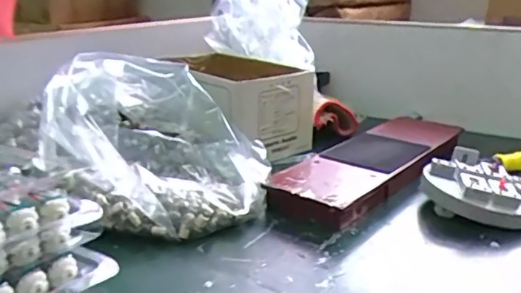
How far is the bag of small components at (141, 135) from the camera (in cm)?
48.3
